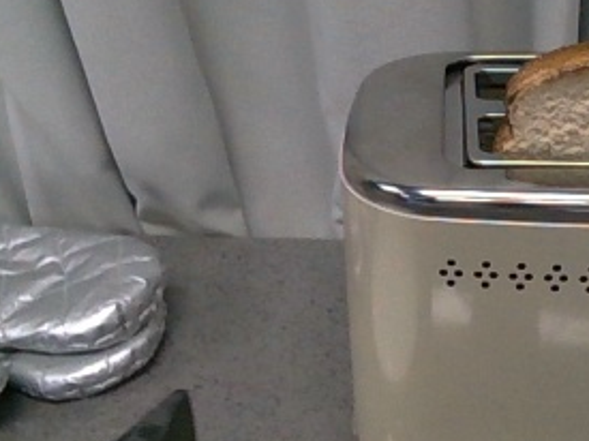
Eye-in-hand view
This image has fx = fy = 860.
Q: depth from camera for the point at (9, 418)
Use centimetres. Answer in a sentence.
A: The point at (9, 418) sits 49.9 cm from the camera.
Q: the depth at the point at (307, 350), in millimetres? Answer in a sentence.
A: The point at (307, 350) is at a depth of 525 mm.
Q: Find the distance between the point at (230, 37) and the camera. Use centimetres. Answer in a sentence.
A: In camera coordinates, the point at (230, 37) has a depth of 58.0 cm.
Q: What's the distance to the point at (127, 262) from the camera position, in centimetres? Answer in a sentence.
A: From the lens, the point at (127, 262) is about 53.3 cm away.
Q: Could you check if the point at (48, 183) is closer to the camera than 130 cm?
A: Yes.
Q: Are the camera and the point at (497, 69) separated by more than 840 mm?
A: No.
